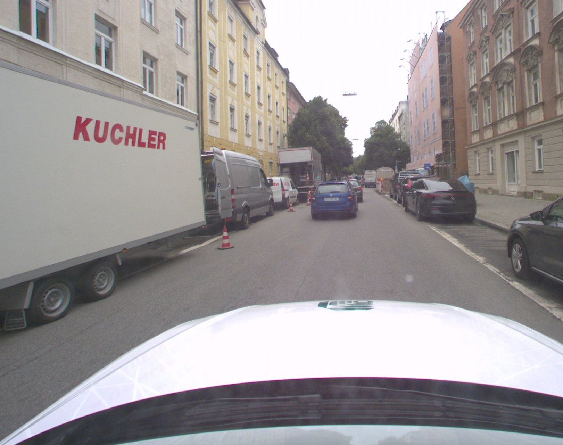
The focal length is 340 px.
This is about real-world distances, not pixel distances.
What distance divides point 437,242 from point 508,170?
1596cm

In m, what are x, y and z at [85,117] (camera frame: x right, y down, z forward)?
(-2.58, -1.43, 4.92)

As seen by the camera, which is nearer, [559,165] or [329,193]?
[329,193]

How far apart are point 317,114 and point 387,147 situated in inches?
698

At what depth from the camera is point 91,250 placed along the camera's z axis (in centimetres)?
508

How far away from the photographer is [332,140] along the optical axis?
41.7 metres

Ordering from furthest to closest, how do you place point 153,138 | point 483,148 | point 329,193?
point 483,148, point 329,193, point 153,138

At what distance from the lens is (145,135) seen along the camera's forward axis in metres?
6.07

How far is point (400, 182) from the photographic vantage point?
18.2 meters

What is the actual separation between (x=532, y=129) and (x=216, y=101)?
20.7m

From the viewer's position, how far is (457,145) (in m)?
28.2

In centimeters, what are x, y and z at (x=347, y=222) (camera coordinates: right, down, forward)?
(232, 1, 1149)

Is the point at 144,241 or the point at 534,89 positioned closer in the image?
the point at 144,241

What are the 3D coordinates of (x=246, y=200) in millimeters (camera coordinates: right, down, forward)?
(-1095, -759, 11572)

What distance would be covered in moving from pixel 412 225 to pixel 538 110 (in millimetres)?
10971

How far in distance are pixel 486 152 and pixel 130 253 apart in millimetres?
23247

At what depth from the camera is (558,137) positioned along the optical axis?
1288 cm

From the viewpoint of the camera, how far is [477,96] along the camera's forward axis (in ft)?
71.6

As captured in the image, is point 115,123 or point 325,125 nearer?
point 115,123

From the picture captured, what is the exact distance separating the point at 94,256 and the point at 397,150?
54986 millimetres

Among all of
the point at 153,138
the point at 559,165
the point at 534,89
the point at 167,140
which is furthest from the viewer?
the point at 534,89

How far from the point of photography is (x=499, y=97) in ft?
59.9

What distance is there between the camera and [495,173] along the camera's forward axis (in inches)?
791
